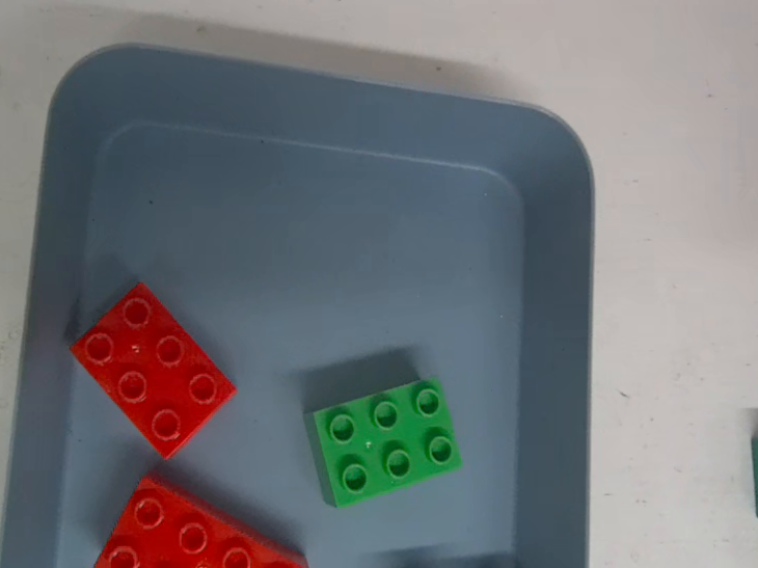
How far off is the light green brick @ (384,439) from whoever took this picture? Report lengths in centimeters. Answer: Roughly 24.2 centimeters
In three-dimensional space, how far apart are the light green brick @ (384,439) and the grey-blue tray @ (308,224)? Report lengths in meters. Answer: Roughly 0.082 meters
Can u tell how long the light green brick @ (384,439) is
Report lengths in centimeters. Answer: Roughly 4.9 centimeters
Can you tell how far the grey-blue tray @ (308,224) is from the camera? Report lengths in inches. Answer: Roughly 10.6 inches
